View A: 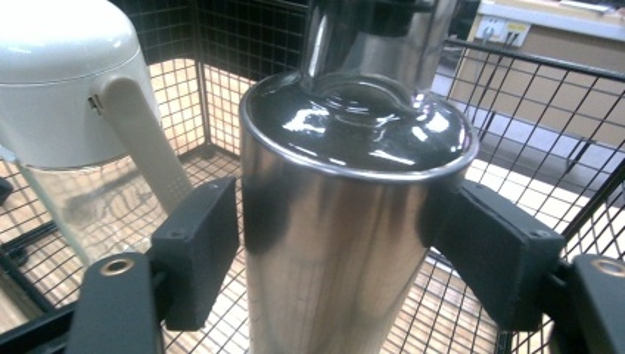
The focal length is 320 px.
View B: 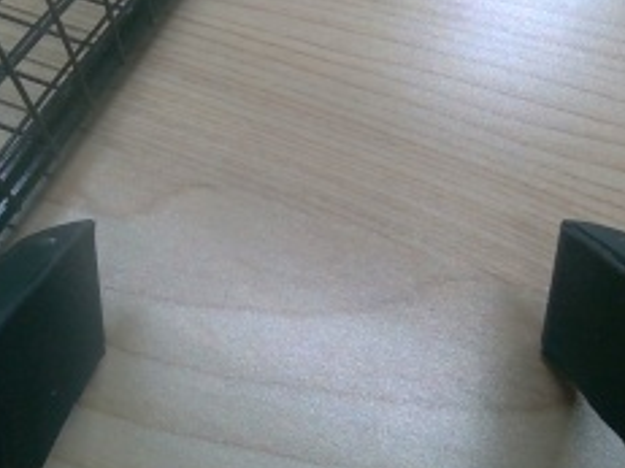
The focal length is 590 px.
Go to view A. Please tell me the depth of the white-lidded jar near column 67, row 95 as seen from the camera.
11.2 centimetres
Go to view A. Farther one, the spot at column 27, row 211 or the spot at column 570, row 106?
The spot at column 570, row 106
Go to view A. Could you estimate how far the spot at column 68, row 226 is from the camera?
14.6 centimetres
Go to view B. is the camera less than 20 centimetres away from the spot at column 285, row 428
Yep
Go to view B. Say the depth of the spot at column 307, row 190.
11.8 centimetres
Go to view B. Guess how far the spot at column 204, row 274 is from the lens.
10.8 centimetres
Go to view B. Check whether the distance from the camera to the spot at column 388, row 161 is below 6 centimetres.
Nope
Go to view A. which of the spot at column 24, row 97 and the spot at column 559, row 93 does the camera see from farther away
The spot at column 559, row 93
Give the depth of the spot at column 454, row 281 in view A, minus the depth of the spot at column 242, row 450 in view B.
15.3 centimetres
